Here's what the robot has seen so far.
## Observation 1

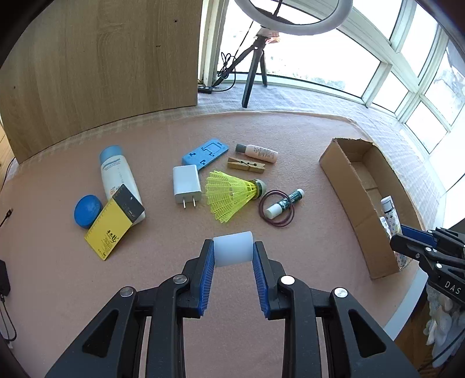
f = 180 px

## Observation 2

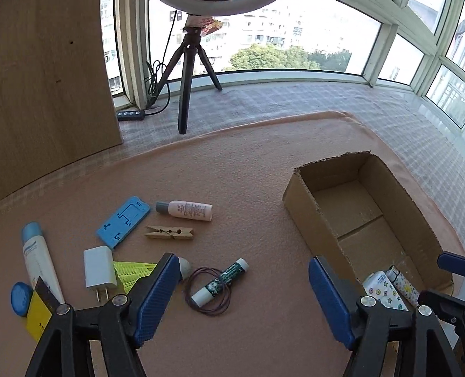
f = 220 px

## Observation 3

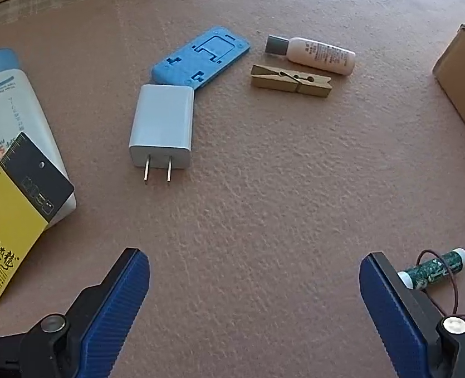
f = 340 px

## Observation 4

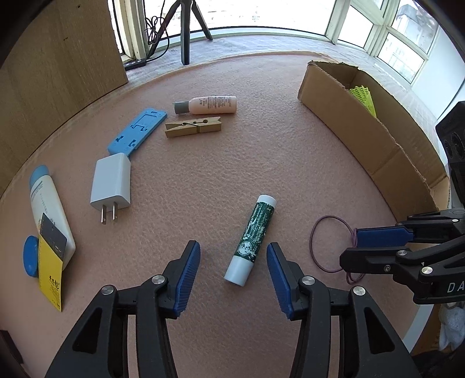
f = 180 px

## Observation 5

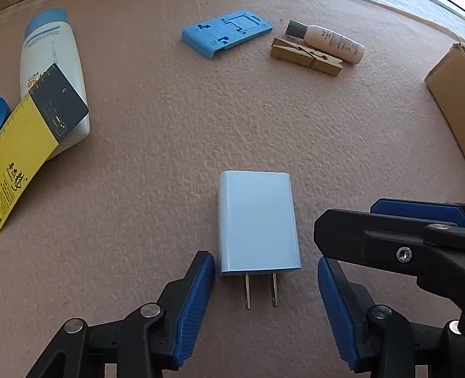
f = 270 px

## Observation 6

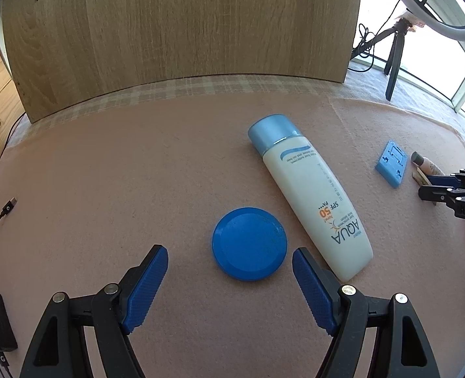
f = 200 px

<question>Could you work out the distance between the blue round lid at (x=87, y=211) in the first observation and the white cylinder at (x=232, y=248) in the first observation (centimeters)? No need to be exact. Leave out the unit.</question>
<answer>22</answer>
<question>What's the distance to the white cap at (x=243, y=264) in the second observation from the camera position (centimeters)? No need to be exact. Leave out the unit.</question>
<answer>22</answer>
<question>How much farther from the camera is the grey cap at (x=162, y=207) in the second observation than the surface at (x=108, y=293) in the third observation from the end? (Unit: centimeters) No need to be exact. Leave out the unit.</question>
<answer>20</answer>
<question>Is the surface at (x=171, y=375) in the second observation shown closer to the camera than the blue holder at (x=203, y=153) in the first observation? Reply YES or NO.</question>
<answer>YES</answer>
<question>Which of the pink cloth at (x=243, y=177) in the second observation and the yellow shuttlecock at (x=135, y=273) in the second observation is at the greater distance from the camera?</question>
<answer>pink cloth</answer>
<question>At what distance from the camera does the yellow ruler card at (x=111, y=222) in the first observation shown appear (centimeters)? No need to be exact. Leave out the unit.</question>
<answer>19</answer>
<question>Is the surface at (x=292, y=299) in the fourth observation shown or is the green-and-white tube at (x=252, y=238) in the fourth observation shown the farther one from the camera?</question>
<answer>green-and-white tube at (x=252, y=238) in the fourth observation shown</answer>
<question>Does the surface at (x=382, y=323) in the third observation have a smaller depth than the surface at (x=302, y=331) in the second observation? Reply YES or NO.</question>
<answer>YES</answer>
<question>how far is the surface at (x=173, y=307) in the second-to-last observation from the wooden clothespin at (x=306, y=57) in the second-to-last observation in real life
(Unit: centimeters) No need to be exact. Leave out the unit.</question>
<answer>19</answer>
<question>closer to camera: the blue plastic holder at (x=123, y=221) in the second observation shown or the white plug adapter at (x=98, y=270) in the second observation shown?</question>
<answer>white plug adapter</answer>
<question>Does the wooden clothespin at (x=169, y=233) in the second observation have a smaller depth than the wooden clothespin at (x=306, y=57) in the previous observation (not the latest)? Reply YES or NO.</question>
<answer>NO</answer>
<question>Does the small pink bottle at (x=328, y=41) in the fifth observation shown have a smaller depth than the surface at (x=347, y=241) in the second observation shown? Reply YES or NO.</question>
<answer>YES</answer>
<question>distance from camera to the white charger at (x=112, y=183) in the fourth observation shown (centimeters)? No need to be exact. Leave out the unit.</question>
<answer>13</answer>
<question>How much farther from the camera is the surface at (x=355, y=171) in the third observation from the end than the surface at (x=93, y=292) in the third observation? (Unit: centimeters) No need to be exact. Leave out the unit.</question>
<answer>9</answer>
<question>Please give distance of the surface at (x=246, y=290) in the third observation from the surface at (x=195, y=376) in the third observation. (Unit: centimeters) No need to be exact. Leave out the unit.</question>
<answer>5</answer>
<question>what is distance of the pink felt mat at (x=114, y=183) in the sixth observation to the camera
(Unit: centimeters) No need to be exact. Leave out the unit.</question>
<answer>16</answer>
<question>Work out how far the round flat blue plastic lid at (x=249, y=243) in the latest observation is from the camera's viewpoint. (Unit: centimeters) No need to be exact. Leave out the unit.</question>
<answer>13</answer>
